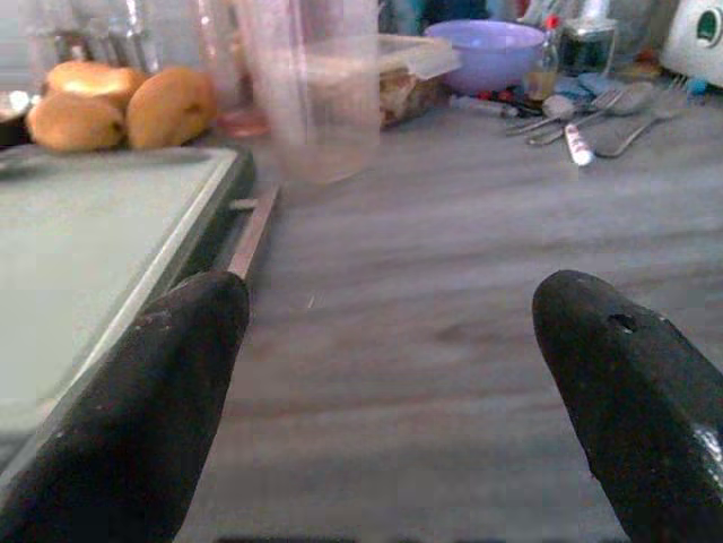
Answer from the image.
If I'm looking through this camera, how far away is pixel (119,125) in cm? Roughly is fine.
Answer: roughly 39 centimeters
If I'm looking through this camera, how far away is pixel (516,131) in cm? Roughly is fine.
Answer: roughly 43 centimeters
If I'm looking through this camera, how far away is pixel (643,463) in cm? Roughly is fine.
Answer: roughly 6 centimeters
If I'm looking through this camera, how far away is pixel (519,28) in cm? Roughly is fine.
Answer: roughly 55 centimeters
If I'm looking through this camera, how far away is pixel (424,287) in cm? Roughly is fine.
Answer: roughly 24 centimeters
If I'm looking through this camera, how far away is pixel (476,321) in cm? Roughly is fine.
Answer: roughly 22 centimeters
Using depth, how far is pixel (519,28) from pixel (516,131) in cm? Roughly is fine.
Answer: roughly 21 centimeters
